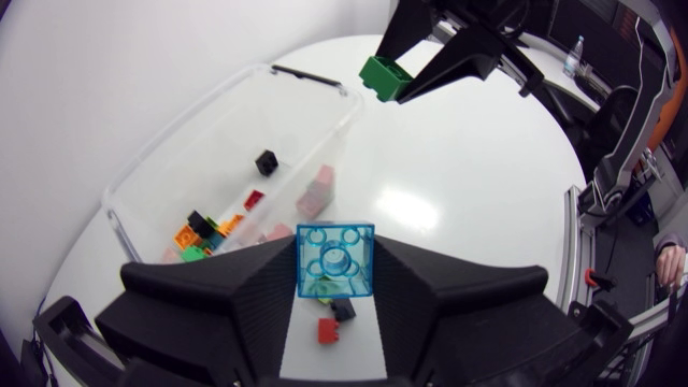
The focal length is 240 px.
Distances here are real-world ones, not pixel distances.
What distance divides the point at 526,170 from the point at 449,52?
1.470 feet

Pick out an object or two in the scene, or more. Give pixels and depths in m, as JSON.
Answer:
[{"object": "blue brick", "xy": [335, 259], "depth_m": 0.093}]

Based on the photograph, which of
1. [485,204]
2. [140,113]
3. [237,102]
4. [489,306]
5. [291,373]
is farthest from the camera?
[140,113]

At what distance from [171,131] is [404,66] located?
0.642 metres

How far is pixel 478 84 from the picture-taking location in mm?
617

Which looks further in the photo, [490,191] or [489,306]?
[490,191]

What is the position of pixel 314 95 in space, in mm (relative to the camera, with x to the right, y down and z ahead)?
(-24, -100, 291)

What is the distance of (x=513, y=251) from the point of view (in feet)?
1.027

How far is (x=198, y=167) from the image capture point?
0.977ft

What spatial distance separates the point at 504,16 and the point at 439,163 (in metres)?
0.330

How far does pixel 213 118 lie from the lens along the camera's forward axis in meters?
0.290

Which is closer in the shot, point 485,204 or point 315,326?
point 315,326

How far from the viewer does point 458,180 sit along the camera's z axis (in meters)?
0.404

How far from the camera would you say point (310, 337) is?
25.9 centimetres

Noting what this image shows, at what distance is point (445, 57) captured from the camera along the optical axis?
0.462 ft

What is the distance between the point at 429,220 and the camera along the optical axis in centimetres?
35.7

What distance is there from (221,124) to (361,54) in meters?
0.554

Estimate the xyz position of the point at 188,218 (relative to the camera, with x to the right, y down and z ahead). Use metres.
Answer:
(-0.208, 0.062, 0.302)
